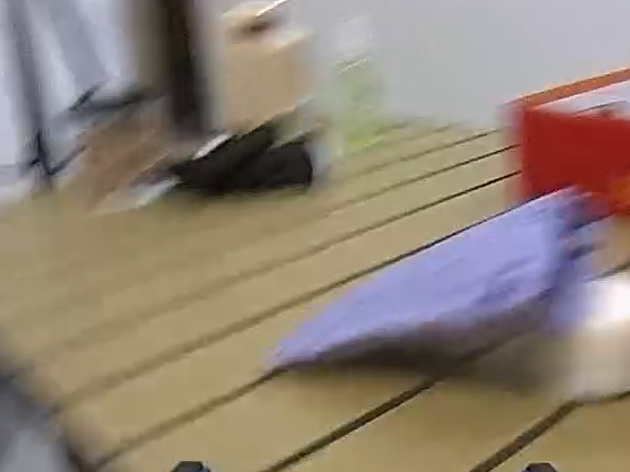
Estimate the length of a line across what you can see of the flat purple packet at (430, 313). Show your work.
True span: about 12.7 cm
Endpoints: (320, 362), (596, 242)
Apparent span = sqrt((596 - 320)^2 + (362 - 242)^2) = 301 px
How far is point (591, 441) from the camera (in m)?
0.294
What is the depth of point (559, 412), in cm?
31.7
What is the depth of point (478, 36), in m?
2.157
